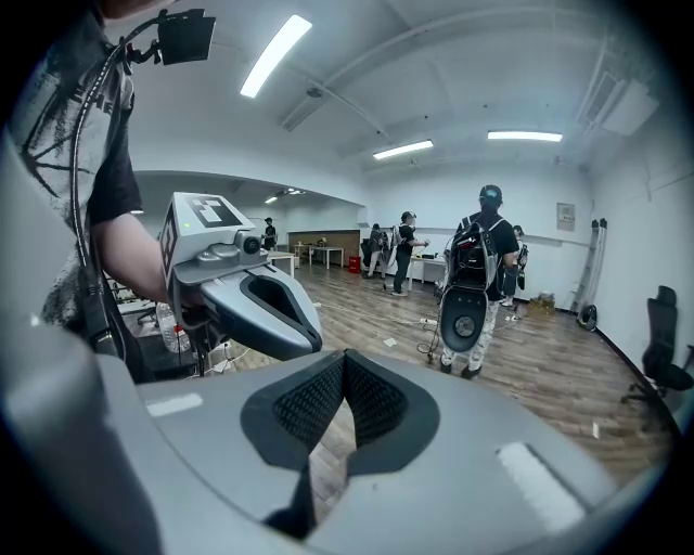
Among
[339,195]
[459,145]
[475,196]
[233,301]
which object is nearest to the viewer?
[233,301]

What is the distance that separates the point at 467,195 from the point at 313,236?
5393mm

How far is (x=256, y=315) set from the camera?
0.110 metres

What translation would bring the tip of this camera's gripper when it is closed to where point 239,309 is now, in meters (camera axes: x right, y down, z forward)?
(-0.073, -0.026, 0.002)

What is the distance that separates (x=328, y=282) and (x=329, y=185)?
2.389 meters

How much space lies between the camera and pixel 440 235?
3.768 m

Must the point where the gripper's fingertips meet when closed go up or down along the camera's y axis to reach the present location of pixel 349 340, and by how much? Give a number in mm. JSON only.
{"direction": "down", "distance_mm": 671}

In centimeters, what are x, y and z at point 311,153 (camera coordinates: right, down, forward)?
(-81.0, -275.5, 323.5)

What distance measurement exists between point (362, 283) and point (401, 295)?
1.125 metres

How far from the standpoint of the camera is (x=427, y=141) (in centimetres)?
217.3

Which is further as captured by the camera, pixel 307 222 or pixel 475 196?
pixel 307 222

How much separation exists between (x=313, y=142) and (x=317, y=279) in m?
3.372

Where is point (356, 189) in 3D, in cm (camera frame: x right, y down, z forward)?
(26.3, -243.0, 442.5)

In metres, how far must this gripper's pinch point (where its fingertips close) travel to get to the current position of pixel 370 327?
1.976

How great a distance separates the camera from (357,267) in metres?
5.239

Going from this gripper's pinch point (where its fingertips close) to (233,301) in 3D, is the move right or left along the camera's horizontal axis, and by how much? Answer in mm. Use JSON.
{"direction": "left", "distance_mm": 81}

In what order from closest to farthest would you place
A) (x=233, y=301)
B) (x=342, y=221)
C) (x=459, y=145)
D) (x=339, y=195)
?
(x=233, y=301) < (x=459, y=145) < (x=339, y=195) < (x=342, y=221)

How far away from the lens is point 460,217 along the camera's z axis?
3.296m

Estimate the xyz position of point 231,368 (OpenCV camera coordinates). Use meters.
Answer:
(-0.974, 0.800, 1.102)

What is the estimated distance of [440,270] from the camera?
12.822 ft

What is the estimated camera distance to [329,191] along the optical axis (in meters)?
3.787

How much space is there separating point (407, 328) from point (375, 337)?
0.467m

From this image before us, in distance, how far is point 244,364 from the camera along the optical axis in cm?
117.2

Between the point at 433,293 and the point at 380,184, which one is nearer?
the point at 433,293

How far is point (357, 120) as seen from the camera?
2556 mm

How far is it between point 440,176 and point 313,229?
186.97 inches

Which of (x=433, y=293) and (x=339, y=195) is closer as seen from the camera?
(x=433, y=293)
